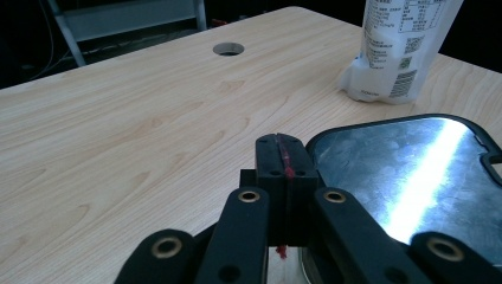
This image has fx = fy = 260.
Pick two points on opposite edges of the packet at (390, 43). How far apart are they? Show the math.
Actual size: about 8.1 cm
Endpoints: (362, 34), (434, 58)
Apparent size = sqrt((434 - 362)^2 + (58 - 34)^2) = 76 px
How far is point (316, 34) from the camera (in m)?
0.45
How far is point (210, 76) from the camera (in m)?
0.34
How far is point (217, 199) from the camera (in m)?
0.21
